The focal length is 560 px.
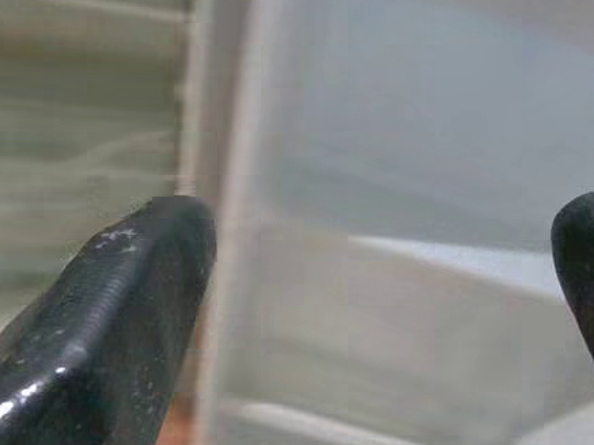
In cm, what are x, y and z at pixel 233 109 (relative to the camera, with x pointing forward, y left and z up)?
(31.6, 3.6, 6.4)

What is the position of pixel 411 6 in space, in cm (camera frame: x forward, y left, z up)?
(25.2, -5.4, 10.2)

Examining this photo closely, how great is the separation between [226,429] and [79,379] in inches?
18.75

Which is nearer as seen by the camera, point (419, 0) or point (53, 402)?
point (53, 402)

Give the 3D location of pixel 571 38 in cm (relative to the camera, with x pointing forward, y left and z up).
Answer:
(25.5, -13.4, 9.0)

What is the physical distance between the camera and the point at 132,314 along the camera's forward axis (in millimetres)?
68

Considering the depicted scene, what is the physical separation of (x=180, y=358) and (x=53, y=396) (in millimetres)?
32

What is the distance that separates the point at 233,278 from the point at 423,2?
0.213m

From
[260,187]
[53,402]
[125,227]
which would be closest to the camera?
[53,402]

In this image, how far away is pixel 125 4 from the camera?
1.499ft

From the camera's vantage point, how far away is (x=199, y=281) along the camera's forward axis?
0.097 metres

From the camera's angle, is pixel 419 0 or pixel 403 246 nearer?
pixel 419 0

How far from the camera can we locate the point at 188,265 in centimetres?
9.0

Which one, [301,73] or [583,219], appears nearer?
[583,219]

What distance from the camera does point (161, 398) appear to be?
0.264ft

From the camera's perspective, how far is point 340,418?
1.589ft

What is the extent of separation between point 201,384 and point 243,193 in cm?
20.9

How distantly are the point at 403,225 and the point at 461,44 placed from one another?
0.390 ft

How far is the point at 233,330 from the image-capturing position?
414mm

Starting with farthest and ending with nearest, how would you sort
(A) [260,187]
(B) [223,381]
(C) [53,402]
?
(B) [223,381] → (A) [260,187] → (C) [53,402]

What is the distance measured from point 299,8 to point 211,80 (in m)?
0.074

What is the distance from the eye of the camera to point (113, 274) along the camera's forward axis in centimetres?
6.9

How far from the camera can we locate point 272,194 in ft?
1.076
